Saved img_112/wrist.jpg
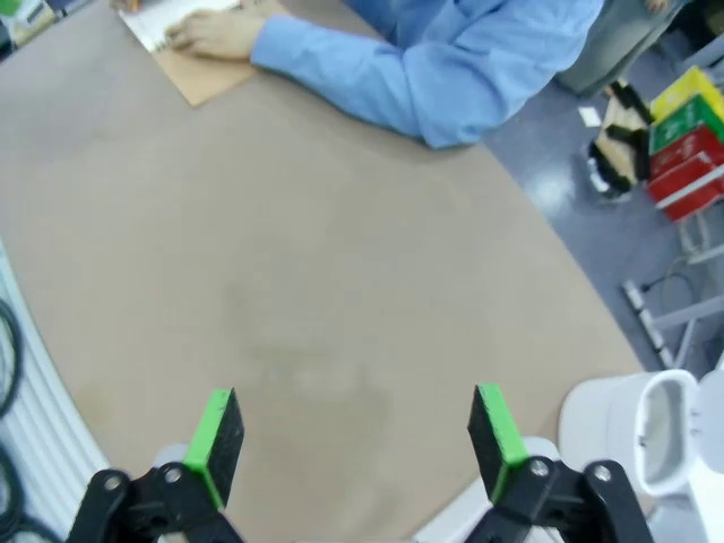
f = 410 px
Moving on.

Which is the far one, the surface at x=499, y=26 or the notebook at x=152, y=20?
notebook at x=152, y=20
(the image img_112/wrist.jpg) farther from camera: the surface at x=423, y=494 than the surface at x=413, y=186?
No.
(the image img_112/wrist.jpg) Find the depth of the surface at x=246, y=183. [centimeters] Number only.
44.9
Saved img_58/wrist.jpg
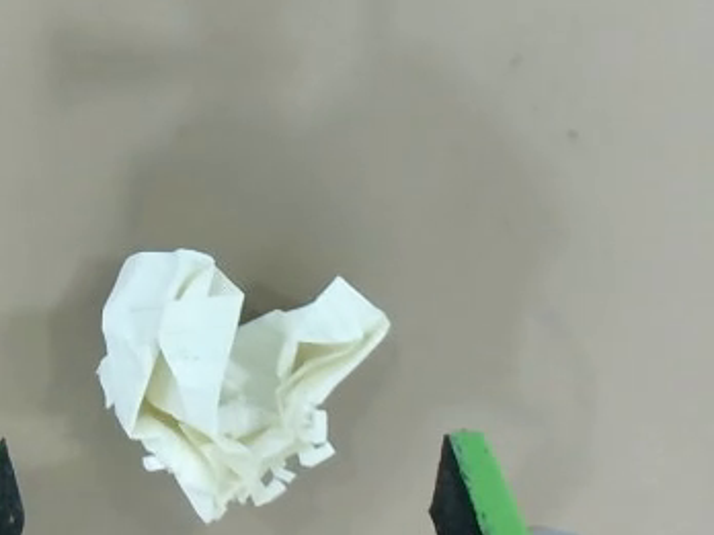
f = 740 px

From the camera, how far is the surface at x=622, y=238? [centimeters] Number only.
20.1
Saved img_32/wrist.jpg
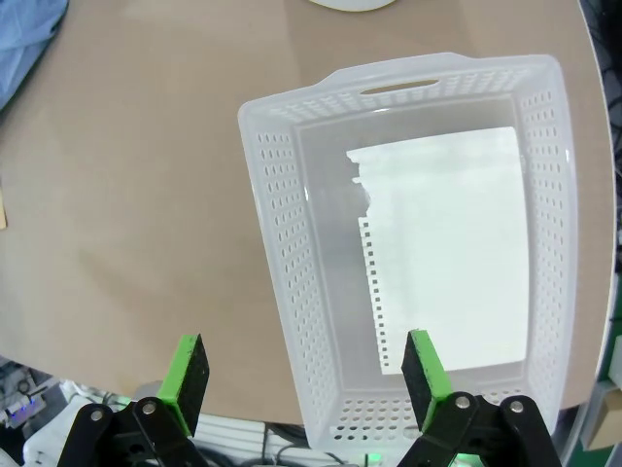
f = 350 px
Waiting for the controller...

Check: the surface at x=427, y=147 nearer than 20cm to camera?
No.
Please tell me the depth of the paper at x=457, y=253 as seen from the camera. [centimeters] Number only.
27.7
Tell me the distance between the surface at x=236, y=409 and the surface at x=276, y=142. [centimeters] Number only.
31.1
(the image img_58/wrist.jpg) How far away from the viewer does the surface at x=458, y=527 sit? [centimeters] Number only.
12.2
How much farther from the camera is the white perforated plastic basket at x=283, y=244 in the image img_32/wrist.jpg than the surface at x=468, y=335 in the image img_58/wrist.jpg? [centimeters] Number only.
5.2
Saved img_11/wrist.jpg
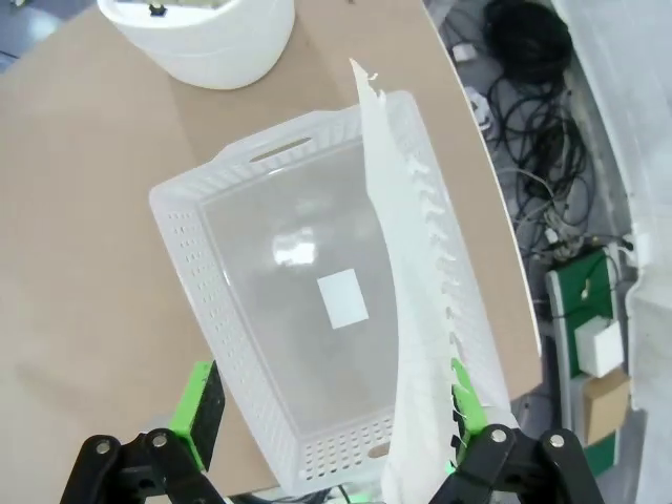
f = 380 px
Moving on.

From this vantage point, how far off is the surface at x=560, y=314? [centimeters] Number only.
109.3
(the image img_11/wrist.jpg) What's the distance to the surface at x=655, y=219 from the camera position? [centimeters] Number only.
104.2
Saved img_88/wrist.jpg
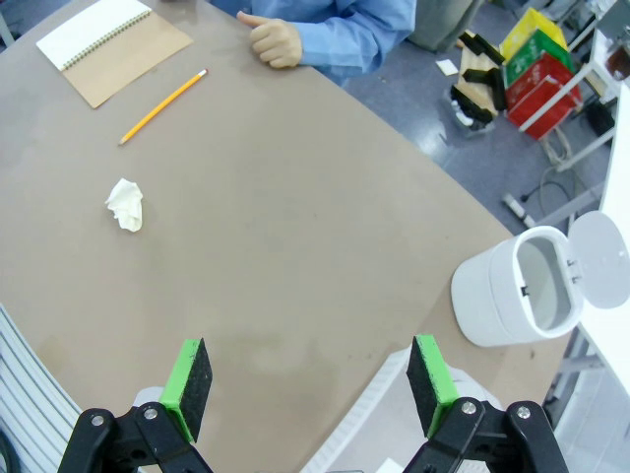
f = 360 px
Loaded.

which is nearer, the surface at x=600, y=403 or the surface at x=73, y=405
surface at x=73, y=405
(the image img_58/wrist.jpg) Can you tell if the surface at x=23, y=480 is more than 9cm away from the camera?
Yes.
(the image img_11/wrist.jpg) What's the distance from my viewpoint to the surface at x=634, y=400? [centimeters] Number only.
123.7
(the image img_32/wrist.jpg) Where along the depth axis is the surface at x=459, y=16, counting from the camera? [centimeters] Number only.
22.8
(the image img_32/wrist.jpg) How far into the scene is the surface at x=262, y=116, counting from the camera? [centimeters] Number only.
23.6
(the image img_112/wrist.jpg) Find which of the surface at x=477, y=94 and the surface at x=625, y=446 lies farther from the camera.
surface at x=477, y=94
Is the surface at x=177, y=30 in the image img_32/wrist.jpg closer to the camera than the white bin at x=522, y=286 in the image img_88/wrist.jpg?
Yes.
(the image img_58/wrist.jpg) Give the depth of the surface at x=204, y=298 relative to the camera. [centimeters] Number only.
15.2
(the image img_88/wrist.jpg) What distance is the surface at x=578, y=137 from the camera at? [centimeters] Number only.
204.7
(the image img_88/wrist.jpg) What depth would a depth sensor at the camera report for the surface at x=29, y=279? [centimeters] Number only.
36.5
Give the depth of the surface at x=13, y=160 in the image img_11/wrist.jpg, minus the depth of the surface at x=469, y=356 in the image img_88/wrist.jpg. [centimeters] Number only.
-13.3
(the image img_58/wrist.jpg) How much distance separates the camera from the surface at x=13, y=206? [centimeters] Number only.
17.1
